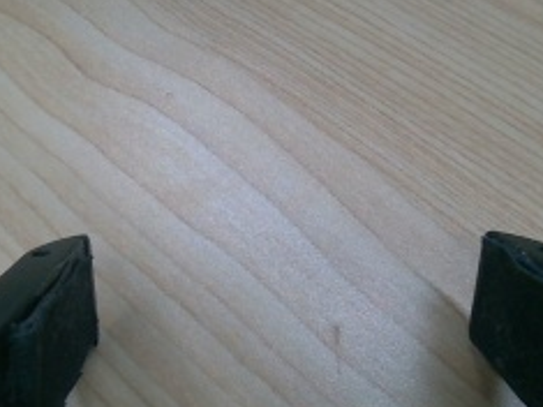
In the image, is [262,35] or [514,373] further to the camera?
[262,35]

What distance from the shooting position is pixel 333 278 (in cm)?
11.0

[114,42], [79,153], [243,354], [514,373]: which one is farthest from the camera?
[114,42]

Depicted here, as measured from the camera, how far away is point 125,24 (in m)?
0.149

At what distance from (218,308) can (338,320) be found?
2.5cm

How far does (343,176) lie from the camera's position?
0.405 feet

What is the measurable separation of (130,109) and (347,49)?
0.209ft

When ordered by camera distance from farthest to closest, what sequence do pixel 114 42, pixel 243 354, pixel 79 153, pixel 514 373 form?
pixel 114 42 > pixel 79 153 > pixel 243 354 > pixel 514 373

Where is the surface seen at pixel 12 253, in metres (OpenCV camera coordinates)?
(-0.058, 0.011, 0.108)

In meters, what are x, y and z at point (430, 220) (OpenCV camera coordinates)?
(0.037, 0.004, 0.118)

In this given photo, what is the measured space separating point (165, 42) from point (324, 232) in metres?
0.074

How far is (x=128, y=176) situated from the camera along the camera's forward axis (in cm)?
12.0

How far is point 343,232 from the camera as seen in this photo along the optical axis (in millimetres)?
116

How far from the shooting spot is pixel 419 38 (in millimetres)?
151

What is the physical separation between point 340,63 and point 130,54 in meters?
0.059

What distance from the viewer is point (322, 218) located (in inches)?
4.62

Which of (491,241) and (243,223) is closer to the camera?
(491,241)

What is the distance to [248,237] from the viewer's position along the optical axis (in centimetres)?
11.4

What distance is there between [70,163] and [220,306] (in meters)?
0.053

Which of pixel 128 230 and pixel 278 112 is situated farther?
pixel 278 112

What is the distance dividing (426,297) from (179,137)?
0.230 feet

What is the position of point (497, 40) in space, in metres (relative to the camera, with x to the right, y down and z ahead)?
(0.066, -0.047, 0.152)

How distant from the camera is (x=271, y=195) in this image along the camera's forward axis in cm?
12.0
